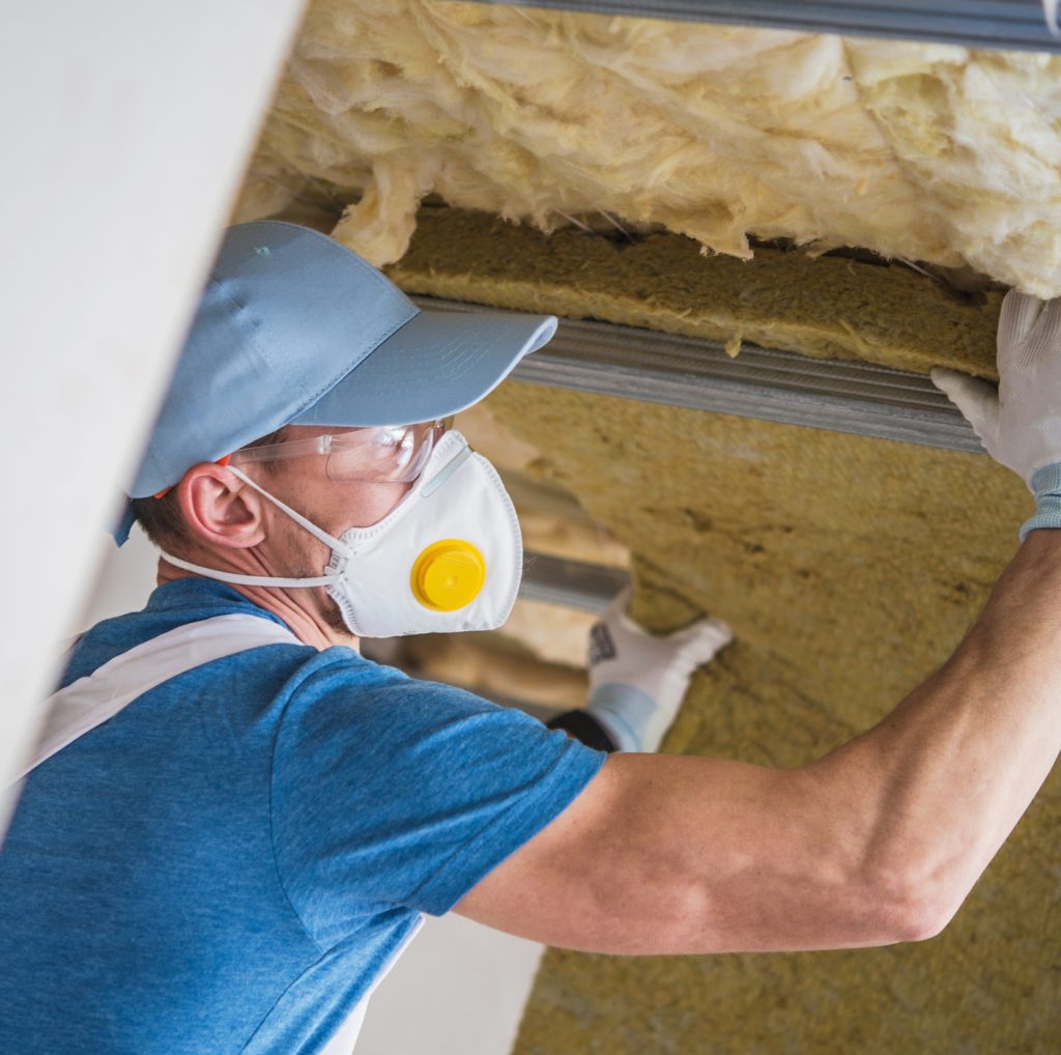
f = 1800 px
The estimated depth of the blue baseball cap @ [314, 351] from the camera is 1137 mm.
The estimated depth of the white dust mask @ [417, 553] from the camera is 1158 mm.
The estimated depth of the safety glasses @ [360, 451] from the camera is 1147 mm.
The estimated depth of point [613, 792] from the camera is 1006 mm.
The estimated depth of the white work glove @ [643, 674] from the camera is 1687 mm.
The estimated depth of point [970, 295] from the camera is 1169 mm.
